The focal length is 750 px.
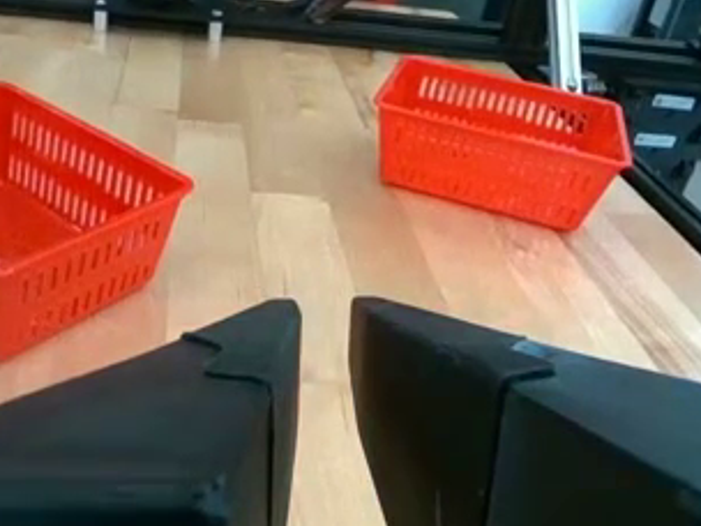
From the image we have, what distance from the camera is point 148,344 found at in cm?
32.6

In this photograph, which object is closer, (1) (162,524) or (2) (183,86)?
(1) (162,524)

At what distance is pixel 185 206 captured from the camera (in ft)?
1.421

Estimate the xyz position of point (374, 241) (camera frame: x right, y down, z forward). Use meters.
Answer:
(0.012, -0.013, 0.442)

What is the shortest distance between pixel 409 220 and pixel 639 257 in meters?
0.144

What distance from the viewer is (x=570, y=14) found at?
27.23 inches

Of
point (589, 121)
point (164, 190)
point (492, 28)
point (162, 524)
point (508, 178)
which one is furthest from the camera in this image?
point (492, 28)

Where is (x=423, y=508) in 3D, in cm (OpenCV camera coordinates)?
(0.7, 2.4, 7.8)

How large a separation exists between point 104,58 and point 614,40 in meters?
0.568

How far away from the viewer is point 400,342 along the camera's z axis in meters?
0.087

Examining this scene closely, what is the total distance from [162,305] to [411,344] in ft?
0.935

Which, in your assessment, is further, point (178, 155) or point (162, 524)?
point (178, 155)

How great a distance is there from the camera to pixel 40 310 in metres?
0.295

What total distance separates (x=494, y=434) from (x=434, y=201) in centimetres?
43.9

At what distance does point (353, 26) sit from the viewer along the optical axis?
0.767 meters

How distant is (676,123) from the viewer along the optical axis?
887mm

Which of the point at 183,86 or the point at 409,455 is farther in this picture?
the point at 183,86

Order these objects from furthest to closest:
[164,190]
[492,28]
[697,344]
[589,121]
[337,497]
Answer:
1. [492,28]
2. [589,121]
3. [697,344]
4. [164,190]
5. [337,497]

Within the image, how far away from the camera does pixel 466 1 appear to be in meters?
0.950

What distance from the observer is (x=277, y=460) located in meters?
0.069

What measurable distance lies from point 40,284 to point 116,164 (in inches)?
3.97

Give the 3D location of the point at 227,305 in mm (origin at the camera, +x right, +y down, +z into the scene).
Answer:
(-61, 21, 361)
